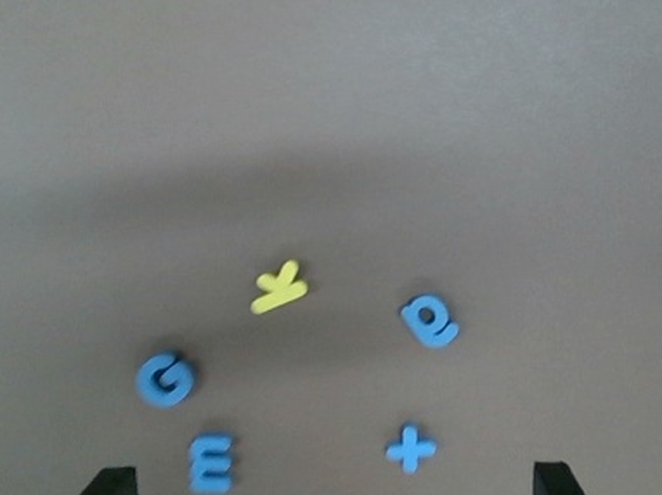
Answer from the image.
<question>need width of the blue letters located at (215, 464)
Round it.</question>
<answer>Approx. 1 inch</answer>
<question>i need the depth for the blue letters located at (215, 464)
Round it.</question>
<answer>Approx. 16 inches</answer>
